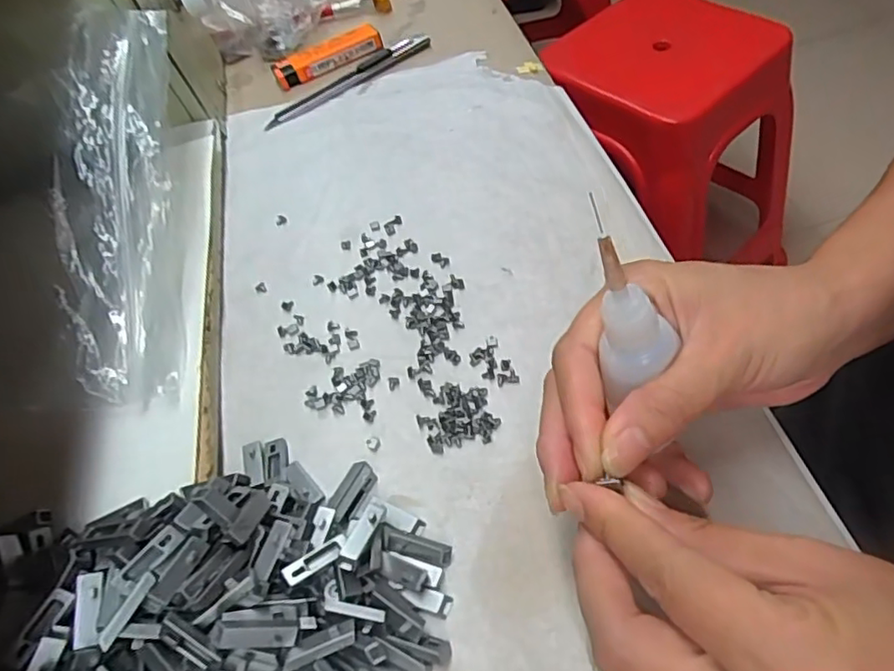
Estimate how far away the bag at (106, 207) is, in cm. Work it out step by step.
Edges: (106, 10), (121, 405)
Physical span ~ 18.8 cm
Apparent span = sqrt((121 - 106)**2 + (405 - 10)**2) = 395 px
Focal length ~ 610 px
Depth = focal length * physical span / apparent span = 610 * 18.8 / 395 = 29.0 cm
